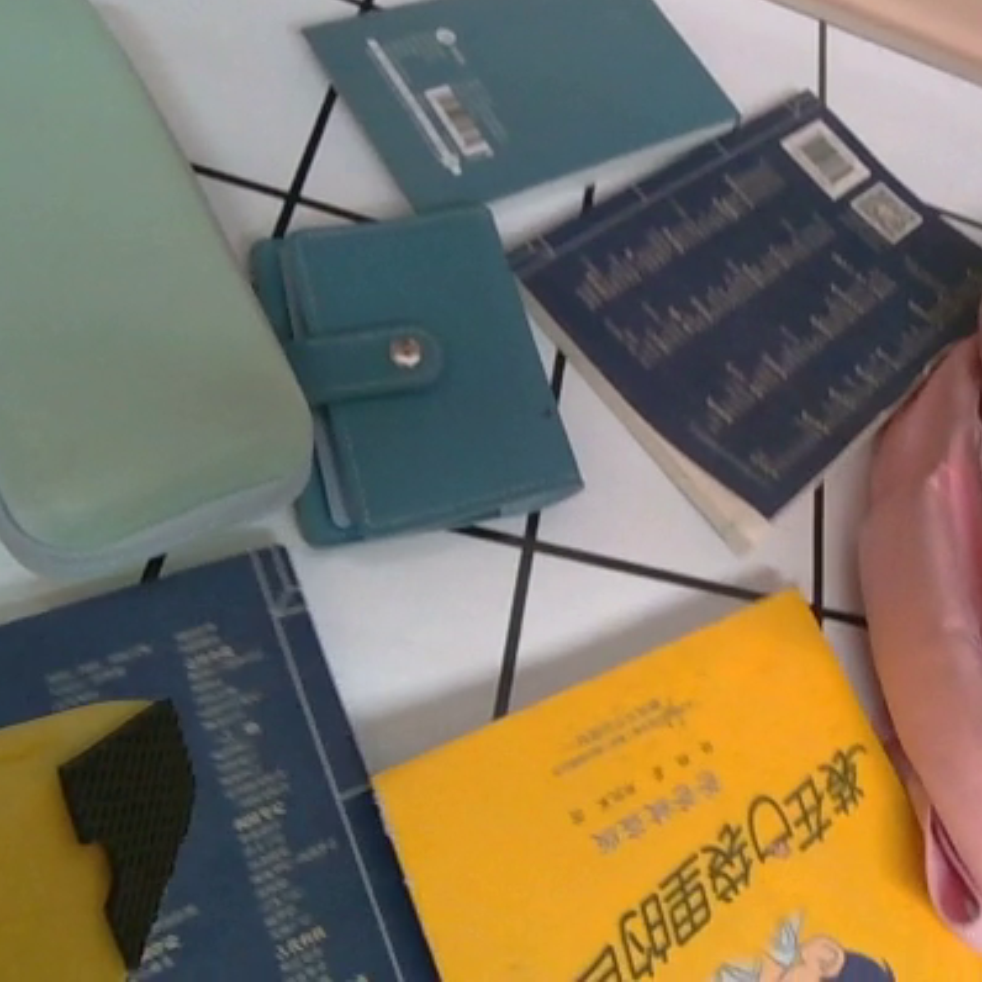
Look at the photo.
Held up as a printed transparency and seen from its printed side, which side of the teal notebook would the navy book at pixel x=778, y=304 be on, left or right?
right

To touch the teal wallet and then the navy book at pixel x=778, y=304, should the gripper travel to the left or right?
right

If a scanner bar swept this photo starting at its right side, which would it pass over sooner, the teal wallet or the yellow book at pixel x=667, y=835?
the yellow book

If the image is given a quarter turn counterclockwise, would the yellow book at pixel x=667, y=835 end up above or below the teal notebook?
above

